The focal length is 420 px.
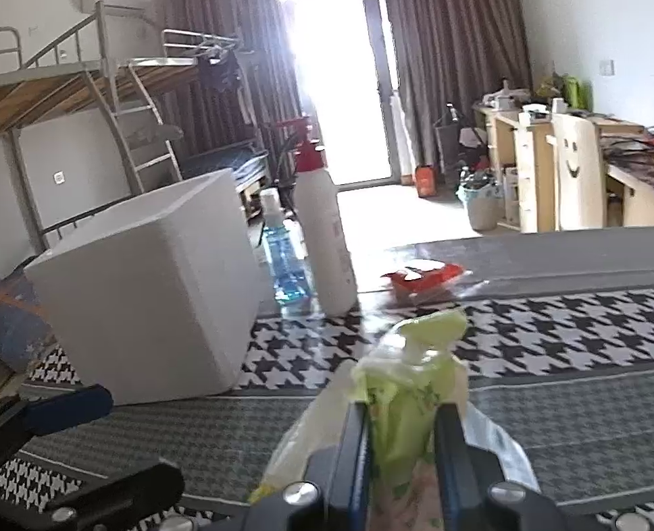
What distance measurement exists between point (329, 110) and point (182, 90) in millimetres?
1558

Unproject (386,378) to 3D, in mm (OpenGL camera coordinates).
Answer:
(17, -32, -114)

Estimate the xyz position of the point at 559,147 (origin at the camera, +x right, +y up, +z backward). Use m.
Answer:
(0.705, 0.391, -1.112)

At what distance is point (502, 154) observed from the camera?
2.411 meters

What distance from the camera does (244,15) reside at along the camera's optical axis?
133.94 inches

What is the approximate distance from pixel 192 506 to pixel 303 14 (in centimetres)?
416.6

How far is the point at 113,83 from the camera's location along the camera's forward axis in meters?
1.833

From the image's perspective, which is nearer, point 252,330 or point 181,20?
point 252,330

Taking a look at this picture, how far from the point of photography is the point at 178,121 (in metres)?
3.954

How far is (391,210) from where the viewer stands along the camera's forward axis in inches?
126.99

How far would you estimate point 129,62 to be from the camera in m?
1.913

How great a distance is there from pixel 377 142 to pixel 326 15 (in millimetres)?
1389

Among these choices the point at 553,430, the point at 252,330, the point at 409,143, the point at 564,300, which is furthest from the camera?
the point at 409,143

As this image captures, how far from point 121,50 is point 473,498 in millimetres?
4167

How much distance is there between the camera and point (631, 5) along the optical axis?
3.939 ft

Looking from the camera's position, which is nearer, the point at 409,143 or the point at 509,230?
the point at 509,230

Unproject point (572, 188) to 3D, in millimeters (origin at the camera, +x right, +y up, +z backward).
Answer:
(714, 248, -1063)

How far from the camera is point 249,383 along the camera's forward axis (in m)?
0.349

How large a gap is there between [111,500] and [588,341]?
338 mm

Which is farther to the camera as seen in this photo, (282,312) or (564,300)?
(282,312)

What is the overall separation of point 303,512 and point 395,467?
4.3cm

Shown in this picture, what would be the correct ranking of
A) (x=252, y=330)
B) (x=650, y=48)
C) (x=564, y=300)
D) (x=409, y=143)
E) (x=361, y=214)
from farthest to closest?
(x=409, y=143)
(x=361, y=214)
(x=650, y=48)
(x=252, y=330)
(x=564, y=300)

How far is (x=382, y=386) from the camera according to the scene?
0.114m
